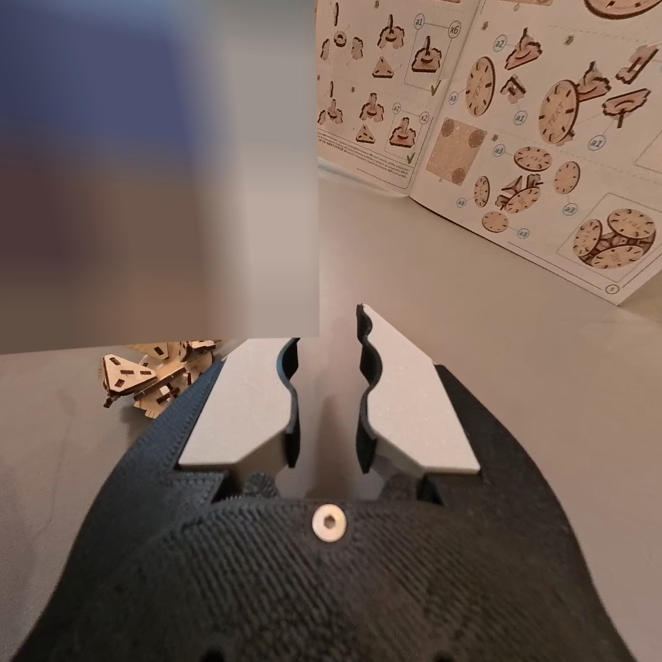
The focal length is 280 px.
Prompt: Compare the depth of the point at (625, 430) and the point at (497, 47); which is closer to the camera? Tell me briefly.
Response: The point at (625, 430), I think.

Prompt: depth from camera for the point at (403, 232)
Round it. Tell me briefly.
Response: I'd say 24 cm.

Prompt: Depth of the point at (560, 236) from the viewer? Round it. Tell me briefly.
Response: The camera is 19 cm from the point at (560, 236).

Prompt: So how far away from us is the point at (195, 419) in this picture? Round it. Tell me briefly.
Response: Somewhere near 7 cm.

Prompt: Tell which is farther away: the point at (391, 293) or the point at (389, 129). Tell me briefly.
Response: the point at (389, 129)

